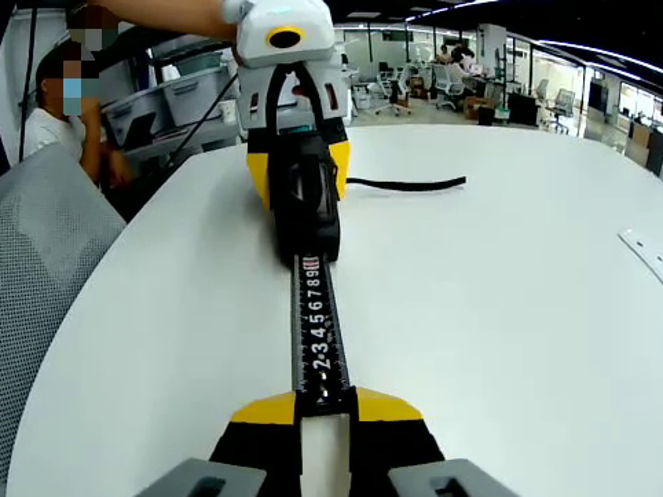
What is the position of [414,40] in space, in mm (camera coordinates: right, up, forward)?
(1681, 4212, 4617)

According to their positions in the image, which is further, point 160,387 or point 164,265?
point 164,265

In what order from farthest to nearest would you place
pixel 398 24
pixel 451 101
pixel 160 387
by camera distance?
pixel 398 24
pixel 451 101
pixel 160 387

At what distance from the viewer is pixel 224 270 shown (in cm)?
21.6

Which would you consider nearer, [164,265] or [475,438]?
[475,438]

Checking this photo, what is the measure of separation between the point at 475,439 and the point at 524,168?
393 mm

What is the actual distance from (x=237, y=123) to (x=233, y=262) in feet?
3.040

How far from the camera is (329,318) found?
0.513 ft

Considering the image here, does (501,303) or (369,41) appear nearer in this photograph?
(501,303)

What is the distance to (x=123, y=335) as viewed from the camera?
16.4 centimetres

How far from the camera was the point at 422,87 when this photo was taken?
445.1cm

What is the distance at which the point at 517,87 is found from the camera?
149.14 inches

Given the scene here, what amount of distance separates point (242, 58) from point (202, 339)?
0.196 meters

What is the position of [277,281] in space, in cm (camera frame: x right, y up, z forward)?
(-3.8, -2.3, 20.1)

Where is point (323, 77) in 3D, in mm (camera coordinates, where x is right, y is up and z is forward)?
(-6, 146, 219)

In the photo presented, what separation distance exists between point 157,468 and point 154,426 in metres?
0.026

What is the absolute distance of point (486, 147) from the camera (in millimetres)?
425

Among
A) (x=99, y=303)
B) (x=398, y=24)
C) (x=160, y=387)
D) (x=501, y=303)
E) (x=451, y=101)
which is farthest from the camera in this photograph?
(x=398, y=24)

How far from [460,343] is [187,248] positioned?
0.236 meters

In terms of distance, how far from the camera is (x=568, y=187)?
301 mm

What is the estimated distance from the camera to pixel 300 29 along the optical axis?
159 mm

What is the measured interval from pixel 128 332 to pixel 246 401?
0.112m

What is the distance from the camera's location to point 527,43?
3.668 meters
